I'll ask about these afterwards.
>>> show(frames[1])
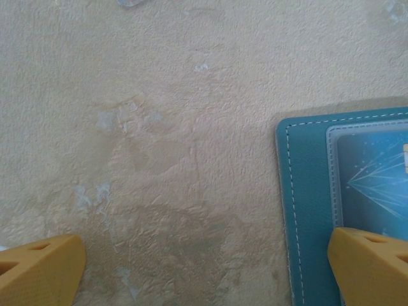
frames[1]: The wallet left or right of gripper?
right
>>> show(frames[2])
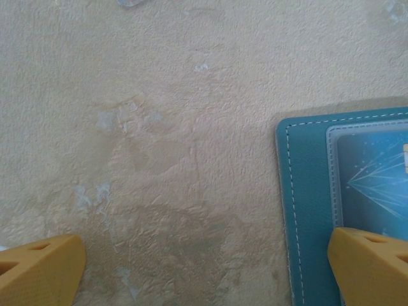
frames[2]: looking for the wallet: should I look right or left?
right
